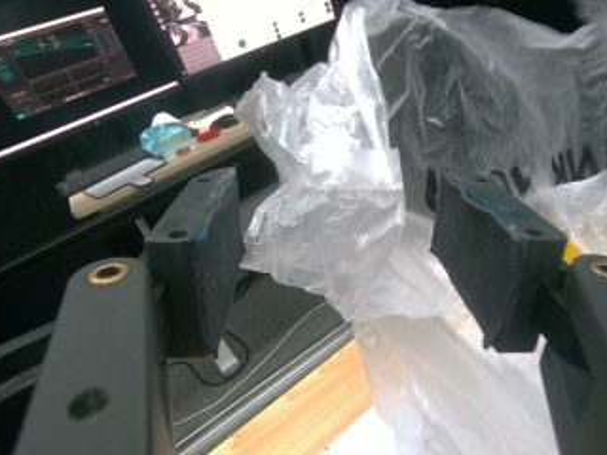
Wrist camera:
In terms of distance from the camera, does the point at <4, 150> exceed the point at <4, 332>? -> No.
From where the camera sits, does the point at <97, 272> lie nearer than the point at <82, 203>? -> Yes.
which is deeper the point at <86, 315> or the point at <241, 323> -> The point at <241, 323>, I'd say.
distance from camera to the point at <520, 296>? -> Around 7.8 cm.
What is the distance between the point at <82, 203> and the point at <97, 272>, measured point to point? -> Around 109.7 cm.
